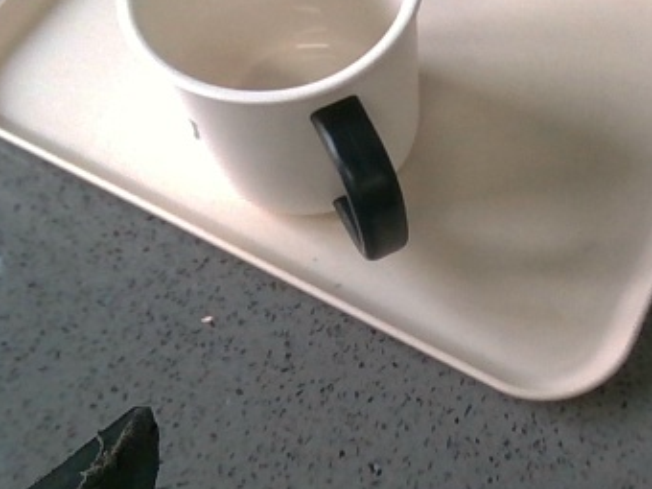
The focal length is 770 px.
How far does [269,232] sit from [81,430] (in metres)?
0.098

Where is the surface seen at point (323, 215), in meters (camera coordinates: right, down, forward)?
(0.000, -0.011, 0.302)

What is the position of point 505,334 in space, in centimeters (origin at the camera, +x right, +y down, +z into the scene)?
(6.5, 3.3, 27.2)

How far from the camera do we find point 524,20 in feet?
1.090

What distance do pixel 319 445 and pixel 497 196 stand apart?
117 mm

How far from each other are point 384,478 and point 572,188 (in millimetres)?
133

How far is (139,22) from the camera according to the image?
244 mm

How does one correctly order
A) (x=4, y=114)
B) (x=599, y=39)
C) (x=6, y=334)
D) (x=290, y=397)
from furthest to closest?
(x=4, y=114), (x=599, y=39), (x=6, y=334), (x=290, y=397)

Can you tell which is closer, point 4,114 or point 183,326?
point 183,326

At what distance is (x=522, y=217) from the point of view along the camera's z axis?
0.292 meters

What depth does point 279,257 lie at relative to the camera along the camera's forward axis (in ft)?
0.972

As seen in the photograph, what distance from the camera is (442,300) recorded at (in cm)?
28.1

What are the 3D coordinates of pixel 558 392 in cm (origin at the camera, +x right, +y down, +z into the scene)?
(8.0, 5.1, 25.5)

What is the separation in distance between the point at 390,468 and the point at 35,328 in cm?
14.4

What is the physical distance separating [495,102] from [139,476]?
0.841ft

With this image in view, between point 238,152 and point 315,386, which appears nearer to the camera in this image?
point 238,152

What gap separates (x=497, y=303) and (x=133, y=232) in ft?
0.479

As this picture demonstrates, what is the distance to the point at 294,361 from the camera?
0.921ft

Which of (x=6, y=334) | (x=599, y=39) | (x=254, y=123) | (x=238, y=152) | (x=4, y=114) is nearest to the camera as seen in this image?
(x=254, y=123)

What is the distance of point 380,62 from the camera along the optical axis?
22.6cm

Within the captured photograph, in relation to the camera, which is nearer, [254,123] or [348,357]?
[254,123]

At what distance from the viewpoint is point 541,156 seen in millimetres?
302

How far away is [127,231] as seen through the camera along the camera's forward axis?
31.4cm
